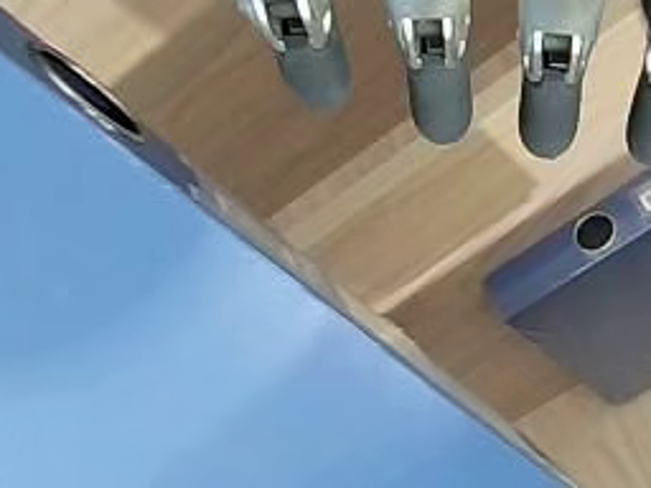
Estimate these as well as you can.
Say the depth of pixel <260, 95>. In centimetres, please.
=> Its depth is about 79.1 cm.
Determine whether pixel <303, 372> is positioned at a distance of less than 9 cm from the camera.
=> No.
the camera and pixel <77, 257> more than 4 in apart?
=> Yes.
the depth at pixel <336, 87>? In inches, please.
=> The camera is 6.8 in from pixel <336, 87>.
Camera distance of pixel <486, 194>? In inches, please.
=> The depth is 17.2 in.
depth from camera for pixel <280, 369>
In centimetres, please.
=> The depth is 22.2 cm.
